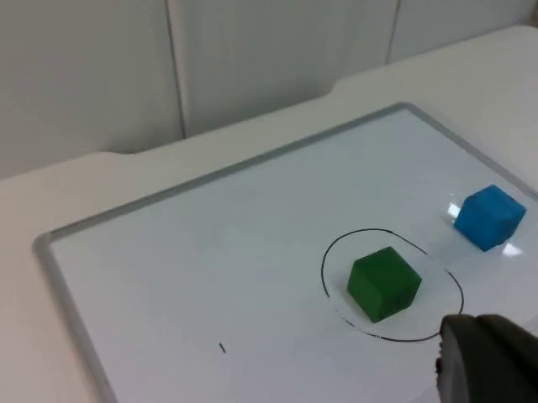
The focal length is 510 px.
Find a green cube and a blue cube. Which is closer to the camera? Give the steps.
Green cube: pixel (383, 284), depth ≈ 50.1 cm
Blue cube: pixel (489, 218), depth ≈ 57.7 cm
Comparison: 50.1 < 57.7
Closer: green cube
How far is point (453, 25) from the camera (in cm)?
96.7
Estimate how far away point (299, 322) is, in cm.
52.6
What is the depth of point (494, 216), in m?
0.572
